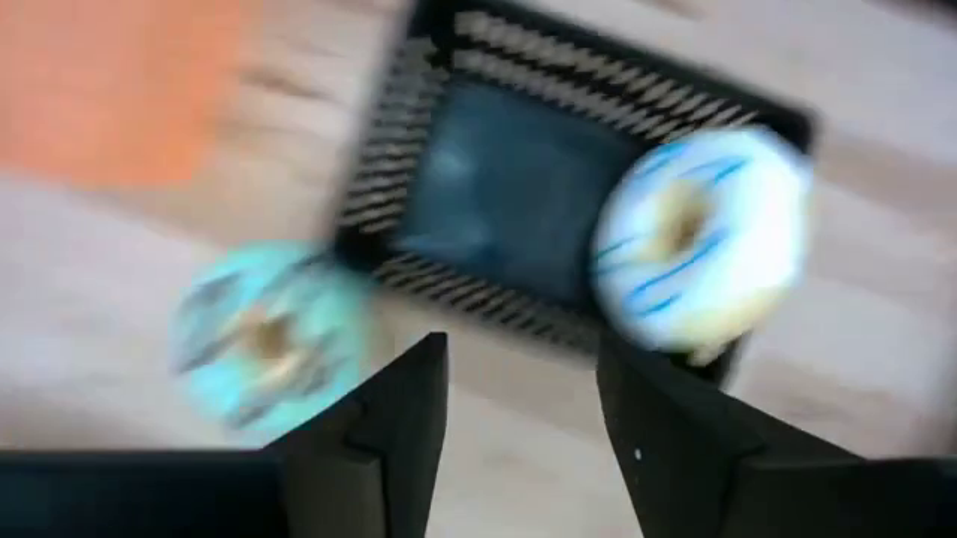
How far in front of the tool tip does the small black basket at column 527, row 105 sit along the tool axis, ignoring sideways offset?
14.6 cm along the approach axis.
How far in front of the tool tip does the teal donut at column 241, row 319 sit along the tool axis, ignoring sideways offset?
10.6 cm along the approach axis.
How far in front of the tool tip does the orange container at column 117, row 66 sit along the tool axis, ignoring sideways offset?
15.4 cm along the approach axis.
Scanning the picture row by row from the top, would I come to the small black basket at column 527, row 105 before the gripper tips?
Yes.
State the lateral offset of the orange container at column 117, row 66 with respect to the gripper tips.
18.3 cm left to line up with the orange container at column 117, row 66.
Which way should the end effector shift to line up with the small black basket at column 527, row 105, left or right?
It's right for the small black basket at column 527, row 105.
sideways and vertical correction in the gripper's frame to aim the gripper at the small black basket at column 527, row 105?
Aligning the claw with the small black basket at column 527, row 105 in the gripper's frame takes 1.2 cm right and 4.9 cm up.
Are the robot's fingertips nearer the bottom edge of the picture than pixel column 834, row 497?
No.
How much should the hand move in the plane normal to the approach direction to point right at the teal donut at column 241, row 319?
Aligning the claw with the teal donut at column 241, row 319 in the gripper frame takes 12.0 cm left and 4.3 cm down.
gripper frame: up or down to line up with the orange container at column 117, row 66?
For pointing at the orange container at column 117, row 66, the required vertical shift in the gripper frame is up.
